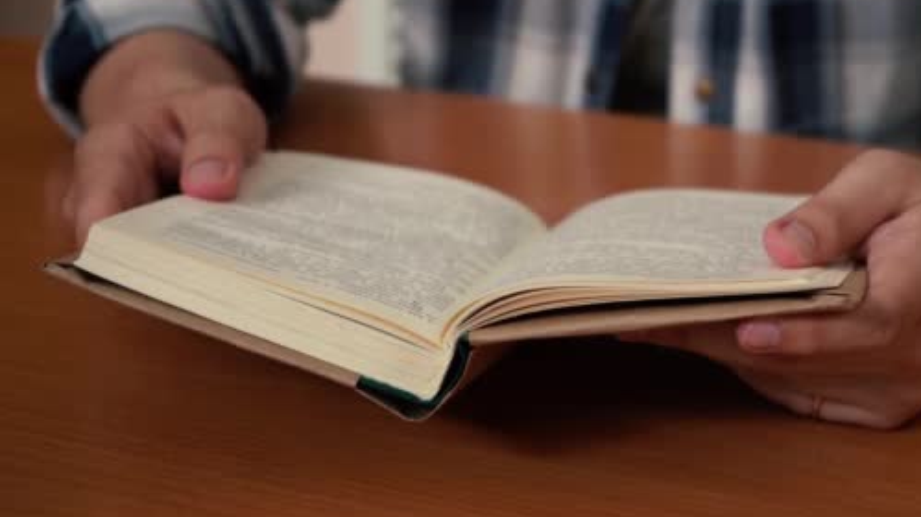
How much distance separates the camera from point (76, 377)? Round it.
56 centimeters
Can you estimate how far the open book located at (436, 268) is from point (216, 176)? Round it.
10 centimeters
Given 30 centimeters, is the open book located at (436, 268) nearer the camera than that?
nope
